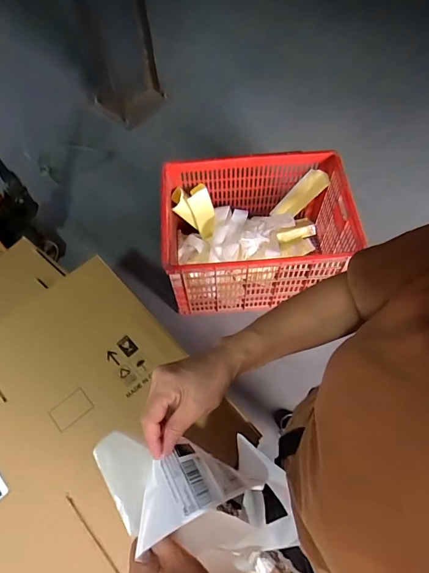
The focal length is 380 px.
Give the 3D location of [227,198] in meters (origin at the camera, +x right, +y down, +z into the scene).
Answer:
(0.052, -0.369, 1.589)

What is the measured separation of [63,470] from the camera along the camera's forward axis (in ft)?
1.861

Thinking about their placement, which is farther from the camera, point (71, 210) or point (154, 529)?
point (71, 210)

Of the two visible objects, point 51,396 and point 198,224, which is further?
point 198,224

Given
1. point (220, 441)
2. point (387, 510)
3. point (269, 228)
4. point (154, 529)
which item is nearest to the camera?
point (387, 510)

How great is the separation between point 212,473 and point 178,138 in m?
1.989

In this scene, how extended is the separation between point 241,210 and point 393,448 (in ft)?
4.726

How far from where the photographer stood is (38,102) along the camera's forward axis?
1.747m

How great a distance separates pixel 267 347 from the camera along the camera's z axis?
44.5 centimetres

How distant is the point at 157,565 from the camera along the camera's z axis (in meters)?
0.355

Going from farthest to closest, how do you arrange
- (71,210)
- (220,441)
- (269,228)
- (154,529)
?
(71,210) → (269,228) → (220,441) → (154,529)

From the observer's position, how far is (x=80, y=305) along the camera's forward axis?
689 mm

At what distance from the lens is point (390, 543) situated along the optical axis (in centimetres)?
24.3

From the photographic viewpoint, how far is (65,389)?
627 millimetres

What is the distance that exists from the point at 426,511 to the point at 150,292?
1392 millimetres

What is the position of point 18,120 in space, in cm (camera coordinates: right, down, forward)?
(-88.7, -75.2, 172.3)

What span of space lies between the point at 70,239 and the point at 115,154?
21.76 inches

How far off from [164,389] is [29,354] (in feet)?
1.261

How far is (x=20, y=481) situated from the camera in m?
0.564

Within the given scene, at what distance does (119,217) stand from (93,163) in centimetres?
32.0

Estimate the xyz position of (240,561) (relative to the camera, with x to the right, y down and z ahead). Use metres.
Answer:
(0.027, 0.284, 0.393)

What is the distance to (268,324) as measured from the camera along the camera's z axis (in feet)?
1.489

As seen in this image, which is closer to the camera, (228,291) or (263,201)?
(228,291)
